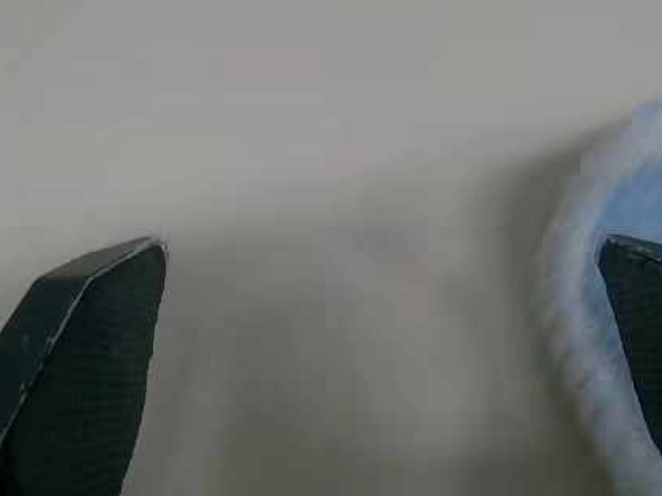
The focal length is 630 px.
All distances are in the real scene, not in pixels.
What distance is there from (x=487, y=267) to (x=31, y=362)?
0.096m

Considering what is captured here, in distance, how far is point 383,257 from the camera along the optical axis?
0.141 meters

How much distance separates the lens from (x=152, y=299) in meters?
0.095

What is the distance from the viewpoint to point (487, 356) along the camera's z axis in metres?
0.122

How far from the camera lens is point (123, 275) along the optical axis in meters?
0.084

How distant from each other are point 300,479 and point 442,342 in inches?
1.51

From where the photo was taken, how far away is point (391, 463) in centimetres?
11.0

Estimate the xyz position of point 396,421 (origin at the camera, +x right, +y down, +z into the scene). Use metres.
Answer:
(0.012, 0.031, 0.115)

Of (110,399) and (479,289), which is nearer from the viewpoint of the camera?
(110,399)

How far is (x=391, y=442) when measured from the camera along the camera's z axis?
112 millimetres

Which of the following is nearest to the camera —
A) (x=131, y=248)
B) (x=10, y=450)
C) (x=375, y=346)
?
(x=10, y=450)

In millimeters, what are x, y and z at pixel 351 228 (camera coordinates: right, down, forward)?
(5, -5, 147)

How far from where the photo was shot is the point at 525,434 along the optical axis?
11.0cm

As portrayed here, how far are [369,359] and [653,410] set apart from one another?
0.170ft

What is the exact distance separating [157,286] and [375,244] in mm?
60

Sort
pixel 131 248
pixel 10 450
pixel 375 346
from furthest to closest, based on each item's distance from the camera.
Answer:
pixel 375 346 > pixel 131 248 > pixel 10 450

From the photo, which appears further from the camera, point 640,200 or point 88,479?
point 640,200

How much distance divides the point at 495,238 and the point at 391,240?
2.3 centimetres

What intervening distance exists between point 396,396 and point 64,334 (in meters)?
0.067

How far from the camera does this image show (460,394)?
0.385 ft

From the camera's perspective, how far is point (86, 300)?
0.073m

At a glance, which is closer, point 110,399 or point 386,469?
point 110,399

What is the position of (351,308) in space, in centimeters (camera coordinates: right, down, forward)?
(0.4, 1.2, 13.3)
